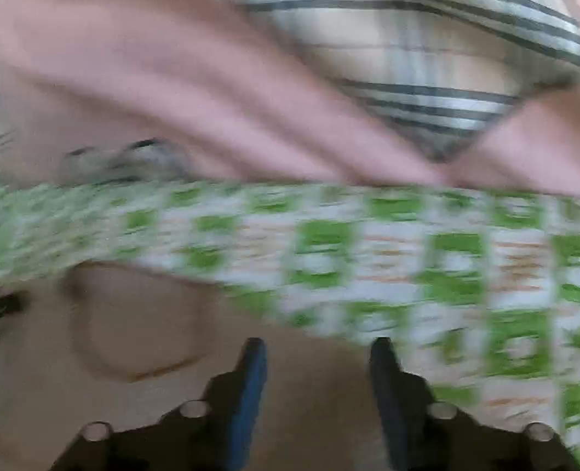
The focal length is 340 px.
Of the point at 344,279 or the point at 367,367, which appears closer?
the point at 367,367

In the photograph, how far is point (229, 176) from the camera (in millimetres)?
274

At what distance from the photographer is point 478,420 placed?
0.390 ft

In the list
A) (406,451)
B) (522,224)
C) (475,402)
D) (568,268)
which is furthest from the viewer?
(522,224)

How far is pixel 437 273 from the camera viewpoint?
181mm

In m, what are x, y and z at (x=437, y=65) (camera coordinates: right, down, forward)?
(0.084, -0.102, 0.167)

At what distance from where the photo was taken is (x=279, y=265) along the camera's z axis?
0.218m

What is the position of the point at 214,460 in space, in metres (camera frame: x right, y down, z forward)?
(-0.019, 0.052, 0.065)

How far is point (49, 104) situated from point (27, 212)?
0.721 feet

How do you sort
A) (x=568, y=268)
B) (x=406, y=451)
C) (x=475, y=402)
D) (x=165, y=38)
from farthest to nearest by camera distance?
(x=165, y=38)
(x=568, y=268)
(x=475, y=402)
(x=406, y=451)

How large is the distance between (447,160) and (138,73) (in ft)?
0.793

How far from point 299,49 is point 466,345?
0.647 feet

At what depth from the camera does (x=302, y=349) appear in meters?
0.171

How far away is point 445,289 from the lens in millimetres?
174

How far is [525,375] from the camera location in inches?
4.85

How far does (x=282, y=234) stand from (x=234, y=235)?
0.120ft

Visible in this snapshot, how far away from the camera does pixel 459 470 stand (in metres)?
0.053

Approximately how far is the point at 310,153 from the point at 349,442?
0.192m

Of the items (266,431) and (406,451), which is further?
(266,431)

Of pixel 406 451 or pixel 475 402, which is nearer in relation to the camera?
pixel 406 451

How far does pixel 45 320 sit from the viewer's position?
24.4 centimetres

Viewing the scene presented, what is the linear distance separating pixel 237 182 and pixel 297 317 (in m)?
0.126

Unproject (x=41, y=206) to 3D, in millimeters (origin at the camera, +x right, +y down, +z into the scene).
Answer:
(-372, -51, 404)
